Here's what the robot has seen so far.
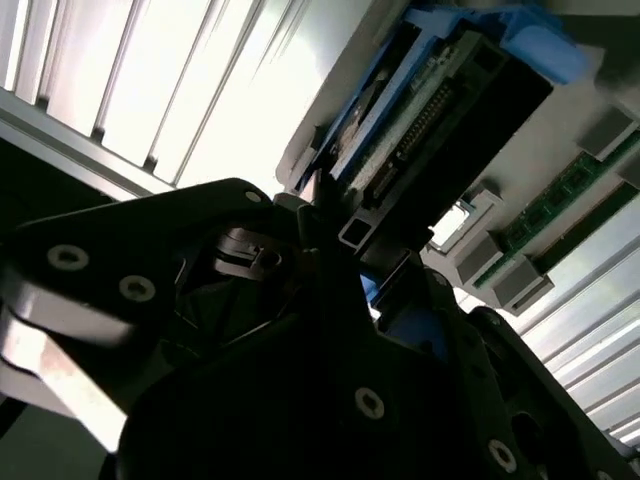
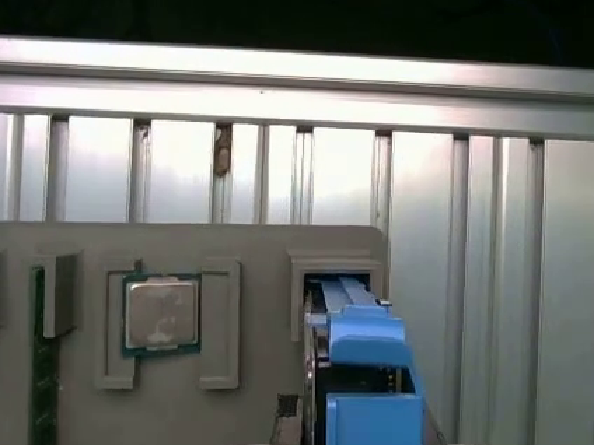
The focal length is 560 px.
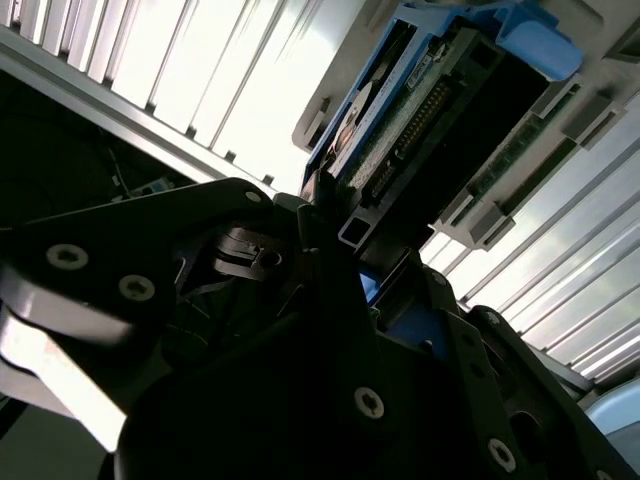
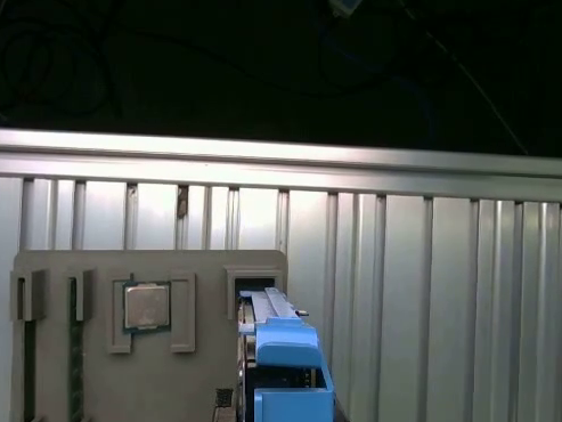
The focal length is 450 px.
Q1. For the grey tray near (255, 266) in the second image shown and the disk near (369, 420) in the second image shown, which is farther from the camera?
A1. the grey tray

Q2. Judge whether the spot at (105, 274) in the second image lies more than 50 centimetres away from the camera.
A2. no

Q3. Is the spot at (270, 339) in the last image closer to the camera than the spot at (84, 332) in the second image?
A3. yes

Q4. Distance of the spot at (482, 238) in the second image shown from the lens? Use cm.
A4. ~28.0 centimetres

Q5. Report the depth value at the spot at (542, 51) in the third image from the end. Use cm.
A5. ~107.5 centimetres

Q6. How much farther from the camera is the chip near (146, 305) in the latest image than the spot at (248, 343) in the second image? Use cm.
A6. 5.9 centimetres

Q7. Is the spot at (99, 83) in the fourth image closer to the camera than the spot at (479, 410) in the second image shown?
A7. no

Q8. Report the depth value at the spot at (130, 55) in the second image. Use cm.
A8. ~27.4 centimetres

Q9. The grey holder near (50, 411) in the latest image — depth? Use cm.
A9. ~31.9 centimetres

